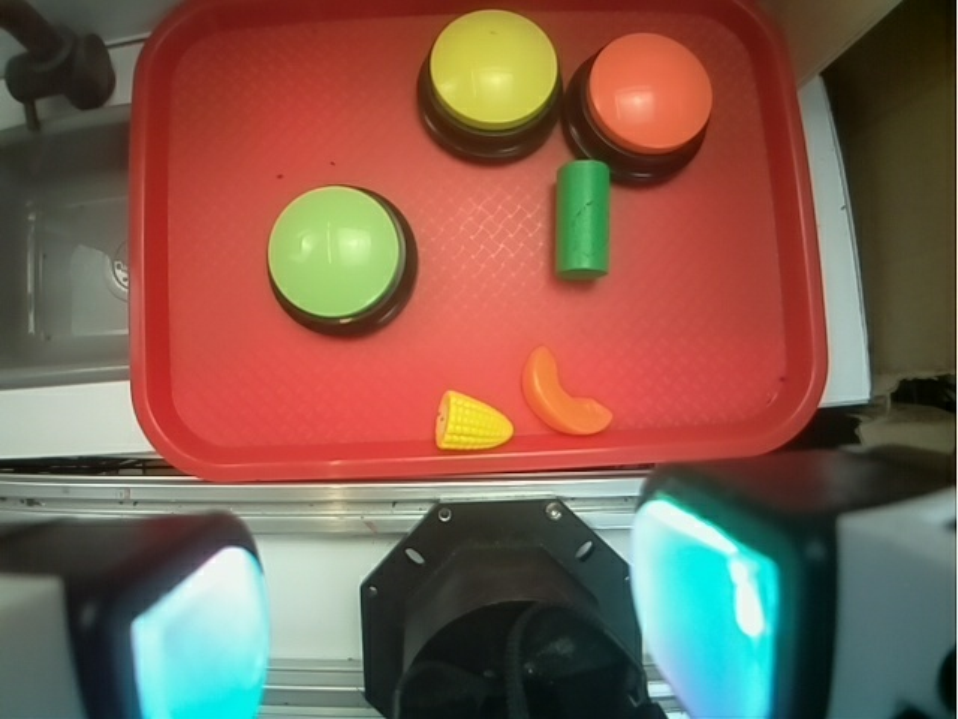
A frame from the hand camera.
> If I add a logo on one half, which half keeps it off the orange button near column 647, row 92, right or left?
Left
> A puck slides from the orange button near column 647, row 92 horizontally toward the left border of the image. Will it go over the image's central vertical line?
Yes
